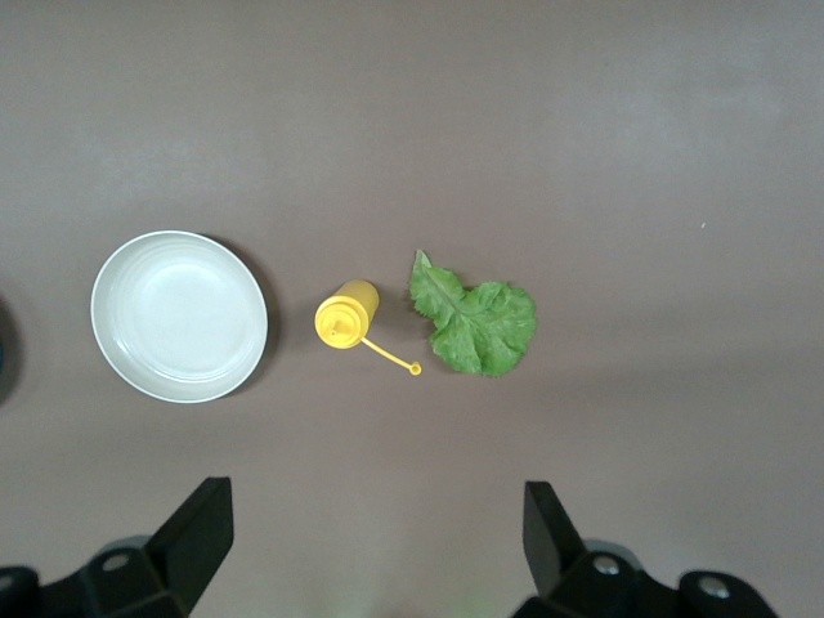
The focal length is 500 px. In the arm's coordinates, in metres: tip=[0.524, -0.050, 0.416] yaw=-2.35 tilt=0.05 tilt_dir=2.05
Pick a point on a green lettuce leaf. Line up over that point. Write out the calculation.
Green lettuce leaf: pixel (484, 322)
Spot straight below the gripper: (407, 305)
Gap right in the picture: about 0.087 m
Gap up in the picture: about -0.018 m
Picture right, in the arm's axes = (cos(yaw), sin(yaw)) = (cos(-2.35), sin(-2.35)) = (-0.703, -0.711)
Picture up, in the arm's axes = (-sin(yaw), cos(yaw)) = (0.711, -0.703)
Move = gap right * picture right + gap up * picture up = 0.087 * (-0.703, -0.711) + (-0.018) * (0.711, -0.703) = (-0.074, -0.049) m
Goal = tip + move = (0.524, -0.050) + (-0.074, -0.049) = (0.450, -0.099) m
Length of the move = sqrt((-0.074)^2 + (-0.049)^2) = 0.089 m
Lined up to begin with (within 0.02 m)? 0.089 >= 0.02, so no
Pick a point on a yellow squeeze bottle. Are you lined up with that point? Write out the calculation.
Yellow squeeze bottle: pixel (344, 316)
Spot straight below the gripper: (407, 305)
Gap right in the picture: about -0.050 m
Gap up in the picture: about 0.014 m, after correcting for the viewing angle (in raw pixels, the point is below the landing spot)
Picture right, in the arm's axes = (cos(yaw), sin(yaw)) = (cos(-2.35), sin(-2.35)) = (-0.703, -0.711)
Picture up, in the arm's axes = (-sin(yaw), cos(yaw)) = (0.711, -0.703)
Move = gap right * picture right + gap up * picture up = -0.050 * (-0.703, -0.711) + 0.014 * (0.711, -0.703) = (0.045, 0.026) m
Goal = tip + move = (0.524, -0.050) + (0.045, 0.026) = (0.569, -0.024) m
Length of the move = sqrt(0.045^2 + 0.026^2) = 0.052 m
Lined up (within 0.02 m)? 0.052 >= 0.02, so no
